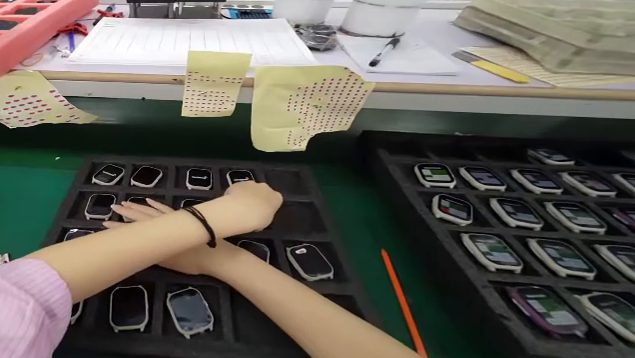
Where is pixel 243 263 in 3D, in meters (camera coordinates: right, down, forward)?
(-0.071, 0.114, 0.354)

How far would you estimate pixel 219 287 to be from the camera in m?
0.367

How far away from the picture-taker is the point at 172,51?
0.347 m

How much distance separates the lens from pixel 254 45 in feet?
1.307

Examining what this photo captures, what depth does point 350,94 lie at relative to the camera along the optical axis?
399 mm

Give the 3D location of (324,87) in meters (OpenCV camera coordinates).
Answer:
(0.013, -0.133, 0.380)

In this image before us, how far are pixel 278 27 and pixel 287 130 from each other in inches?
8.26

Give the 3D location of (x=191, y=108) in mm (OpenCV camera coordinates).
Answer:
(-138, -110, 366)

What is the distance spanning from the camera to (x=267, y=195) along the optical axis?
0.382 metres

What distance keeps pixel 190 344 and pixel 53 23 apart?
51.9 cm

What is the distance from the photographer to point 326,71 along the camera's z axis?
35.2 centimetres

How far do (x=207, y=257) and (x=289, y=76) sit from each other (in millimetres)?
266

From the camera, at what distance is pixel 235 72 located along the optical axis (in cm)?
32.5

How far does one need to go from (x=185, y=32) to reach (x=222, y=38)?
0.181 ft

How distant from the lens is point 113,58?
304 millimetres

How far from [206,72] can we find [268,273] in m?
0.282

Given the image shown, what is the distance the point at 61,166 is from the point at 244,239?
318 millimetres

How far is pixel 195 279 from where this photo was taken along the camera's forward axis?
36.0cm
